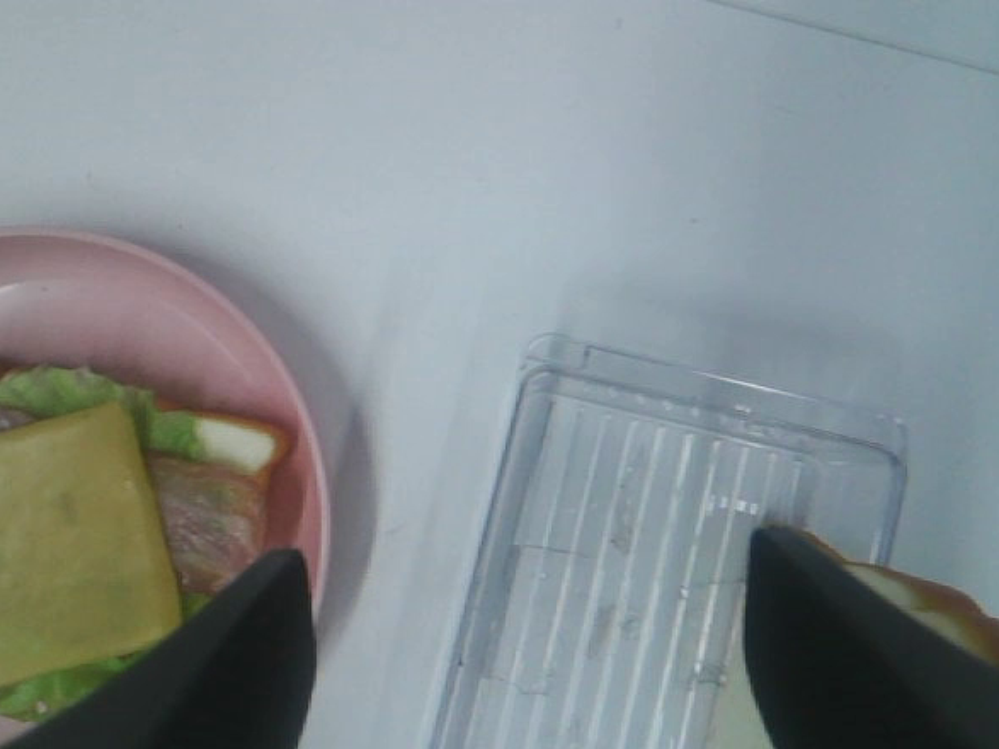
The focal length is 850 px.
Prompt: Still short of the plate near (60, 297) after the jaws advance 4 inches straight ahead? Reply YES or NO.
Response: YES

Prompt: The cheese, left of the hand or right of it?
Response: Going by the photo, left.

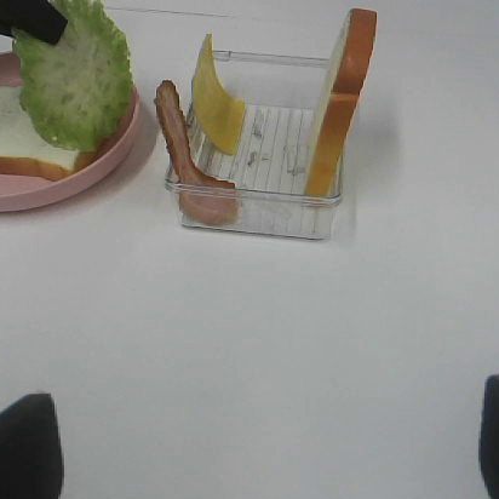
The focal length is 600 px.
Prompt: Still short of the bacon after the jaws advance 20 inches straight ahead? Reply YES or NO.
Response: NO

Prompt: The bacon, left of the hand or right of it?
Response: Going by the photo, left.

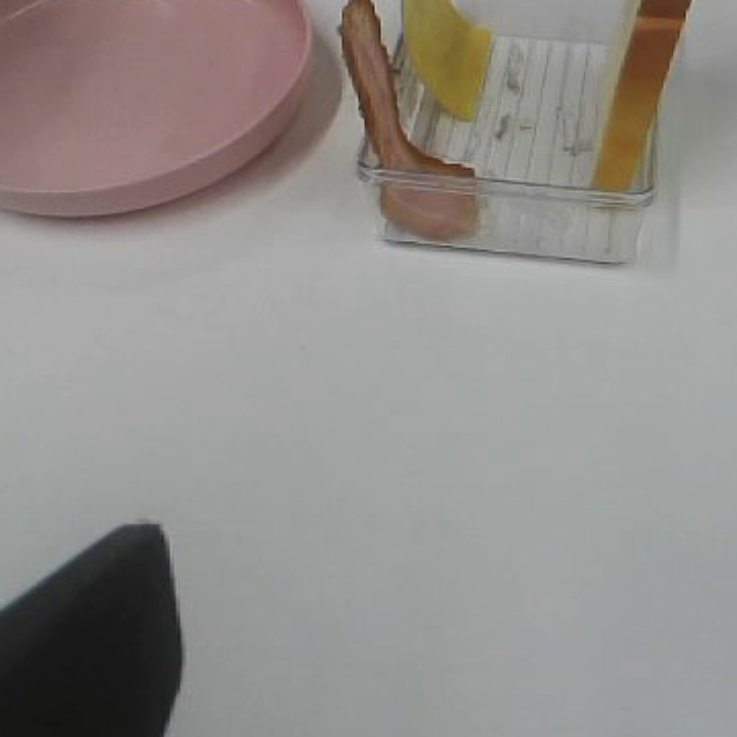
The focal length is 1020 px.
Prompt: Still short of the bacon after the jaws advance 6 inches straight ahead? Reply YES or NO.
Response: YES

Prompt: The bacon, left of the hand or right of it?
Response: Going by the photo, left.

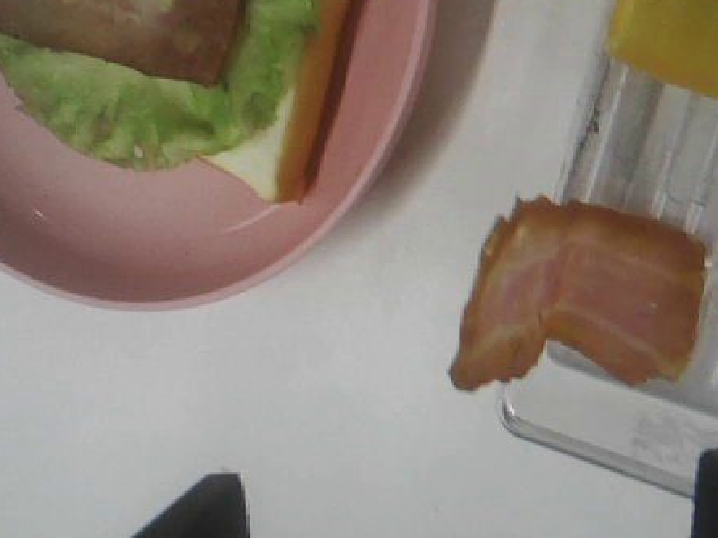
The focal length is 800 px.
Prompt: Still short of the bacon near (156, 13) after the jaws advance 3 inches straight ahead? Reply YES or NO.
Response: YES

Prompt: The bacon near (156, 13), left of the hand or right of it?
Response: Going by the photo, left.

